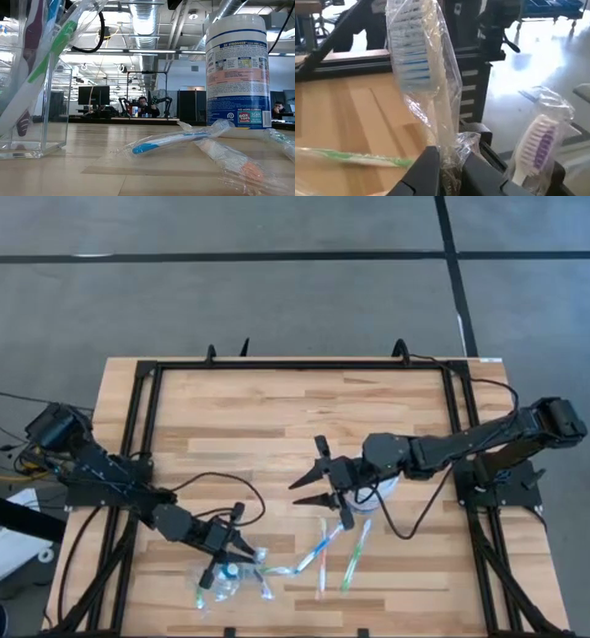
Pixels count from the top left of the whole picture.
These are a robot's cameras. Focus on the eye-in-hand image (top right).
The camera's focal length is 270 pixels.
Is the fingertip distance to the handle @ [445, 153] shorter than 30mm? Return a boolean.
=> True
